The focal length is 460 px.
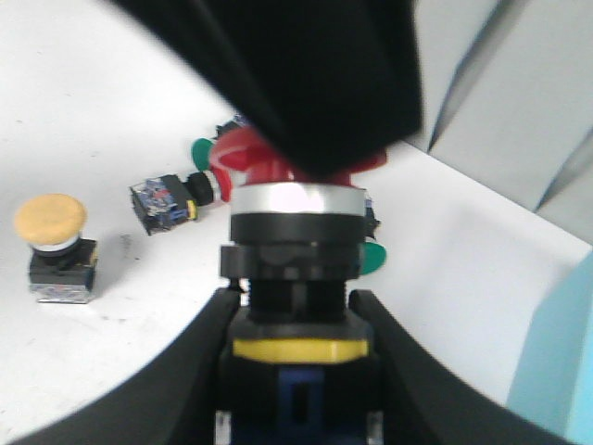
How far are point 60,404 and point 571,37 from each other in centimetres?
44.6

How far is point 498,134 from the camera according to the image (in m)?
0.45

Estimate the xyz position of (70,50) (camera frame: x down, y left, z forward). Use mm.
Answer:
(-181, 250, 517)

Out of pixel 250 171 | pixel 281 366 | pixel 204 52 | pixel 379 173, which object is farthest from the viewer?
pixel 379 173

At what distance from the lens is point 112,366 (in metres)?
0.30

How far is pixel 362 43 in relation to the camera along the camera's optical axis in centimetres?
6.4

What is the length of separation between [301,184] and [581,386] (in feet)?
0.78

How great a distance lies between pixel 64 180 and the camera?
1.287 feet

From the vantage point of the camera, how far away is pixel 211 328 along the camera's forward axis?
3.69 inches

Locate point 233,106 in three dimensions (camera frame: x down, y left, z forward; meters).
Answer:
(-0.016, 0.009, 0.069)

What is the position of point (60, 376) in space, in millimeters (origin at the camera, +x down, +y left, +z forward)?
(103, 146, 288)

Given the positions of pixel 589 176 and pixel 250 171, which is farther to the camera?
pixel 589 176

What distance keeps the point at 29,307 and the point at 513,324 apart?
14.81 inches

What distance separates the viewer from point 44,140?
418mm

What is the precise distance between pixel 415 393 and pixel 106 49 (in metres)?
0.56

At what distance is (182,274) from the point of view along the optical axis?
355 millimetres

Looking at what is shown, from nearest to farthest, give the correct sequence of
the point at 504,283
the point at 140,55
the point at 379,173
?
the point at 504,283, the point at 379,173, the point at 140,55

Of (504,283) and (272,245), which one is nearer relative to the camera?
(272,245)

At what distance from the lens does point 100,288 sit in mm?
333

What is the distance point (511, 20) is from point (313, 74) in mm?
397

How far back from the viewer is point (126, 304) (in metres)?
0.33

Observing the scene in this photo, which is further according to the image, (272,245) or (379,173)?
(379,173)

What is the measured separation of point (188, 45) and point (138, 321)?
295mm
